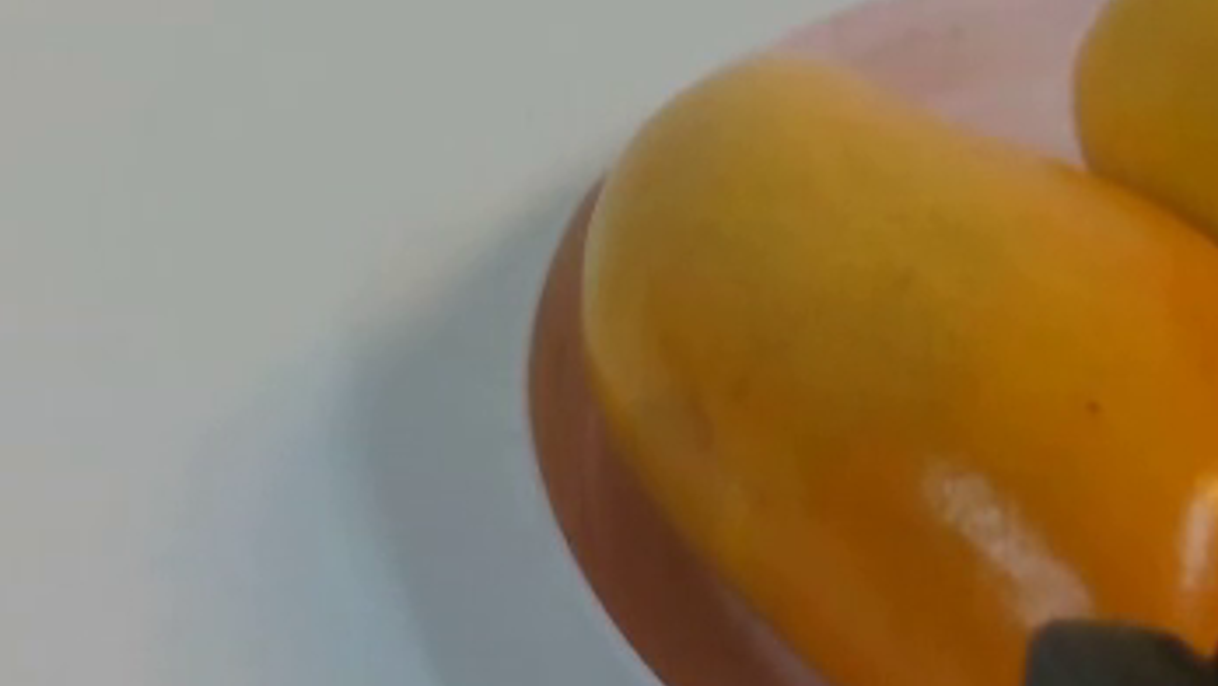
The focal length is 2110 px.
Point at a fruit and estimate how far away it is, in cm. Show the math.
Pixel: (936, 390)
Opposite edges: (763, 615), (1163, 215)
Size in pixels = √((1163 - 763)² + (615 - 215)²) = 566 px
Real size ≈ 6.4 cm
Depth = focal length · real size / size in pixels = 2110 · 6.4 / 566 = 23.9 cm
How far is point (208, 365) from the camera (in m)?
0.321
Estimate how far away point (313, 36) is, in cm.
38.2
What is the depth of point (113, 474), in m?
0.306
